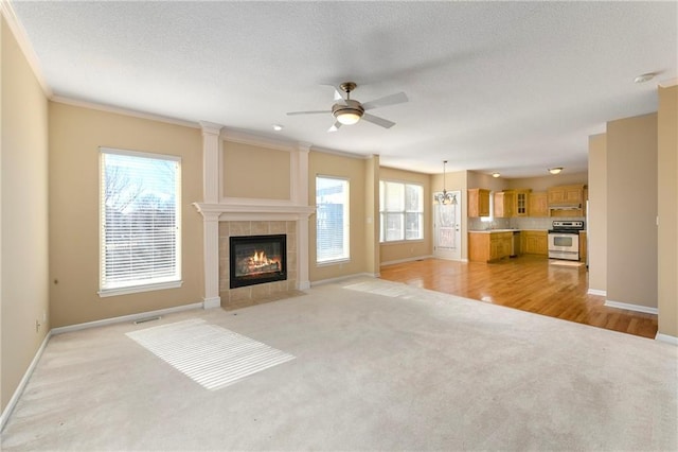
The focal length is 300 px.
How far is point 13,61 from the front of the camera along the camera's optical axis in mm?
2252

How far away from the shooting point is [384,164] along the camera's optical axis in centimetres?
810

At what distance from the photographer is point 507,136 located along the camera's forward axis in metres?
5.23

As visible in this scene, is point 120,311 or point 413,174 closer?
point 120,311

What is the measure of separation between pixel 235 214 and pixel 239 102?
1.84 m

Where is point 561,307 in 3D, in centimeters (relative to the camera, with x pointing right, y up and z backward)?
(326, -118, -438)

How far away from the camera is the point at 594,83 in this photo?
314cm

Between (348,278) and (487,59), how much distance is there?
4830mm

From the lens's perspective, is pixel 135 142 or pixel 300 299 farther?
pixel 300 299

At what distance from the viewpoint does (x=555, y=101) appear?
144 inches

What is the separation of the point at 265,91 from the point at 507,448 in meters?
3.69

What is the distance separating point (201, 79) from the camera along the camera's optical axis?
3.04 m

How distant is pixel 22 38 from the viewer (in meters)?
2.33

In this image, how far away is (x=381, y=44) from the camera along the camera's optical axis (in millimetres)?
2420

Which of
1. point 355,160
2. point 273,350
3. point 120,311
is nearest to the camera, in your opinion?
point 273,350

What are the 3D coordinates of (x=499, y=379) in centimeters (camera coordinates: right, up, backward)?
(130, -124, -243)

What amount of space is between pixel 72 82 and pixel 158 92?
2.57 feet

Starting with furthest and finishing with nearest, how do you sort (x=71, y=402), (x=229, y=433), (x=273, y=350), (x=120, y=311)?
1. (x=120, y=311)
2. (x=273, y=350)
3. (x=71, y=402)
4. (x=229, y=433)

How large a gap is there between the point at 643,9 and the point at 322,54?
226 cm

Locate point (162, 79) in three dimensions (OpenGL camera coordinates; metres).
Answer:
(-1.79, 1.49, -3.04)

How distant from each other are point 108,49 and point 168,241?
2.48 metres

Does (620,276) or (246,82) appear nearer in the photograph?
(246,82)

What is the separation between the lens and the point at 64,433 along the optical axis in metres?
1.85
